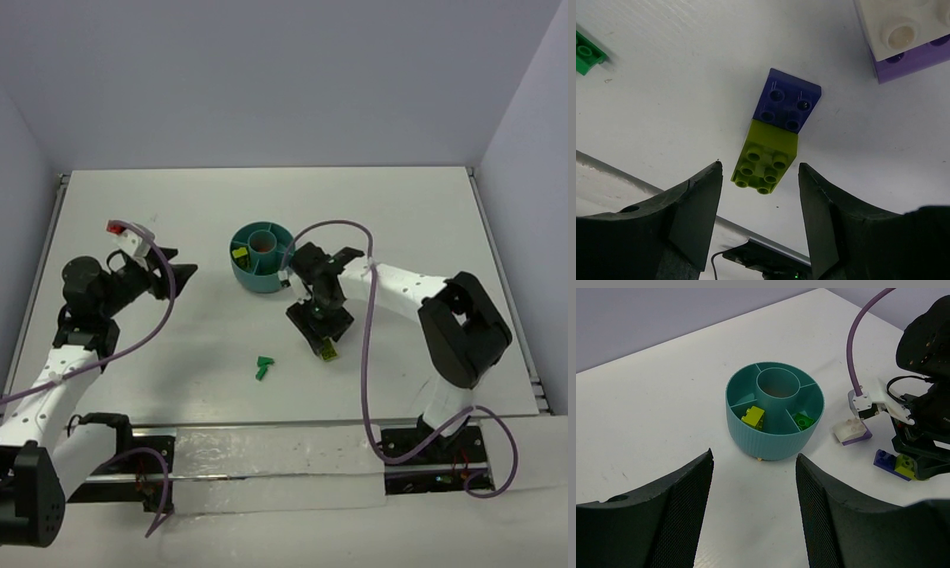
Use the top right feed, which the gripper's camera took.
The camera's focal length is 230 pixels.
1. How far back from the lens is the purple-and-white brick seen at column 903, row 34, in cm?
7.4 centimetres
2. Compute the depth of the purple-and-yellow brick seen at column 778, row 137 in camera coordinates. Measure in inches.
5.5 inches
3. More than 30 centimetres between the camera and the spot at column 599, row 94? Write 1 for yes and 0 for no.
0
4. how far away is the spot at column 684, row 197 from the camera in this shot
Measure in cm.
8.8 centimetres
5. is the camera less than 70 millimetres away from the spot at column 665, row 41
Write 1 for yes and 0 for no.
0
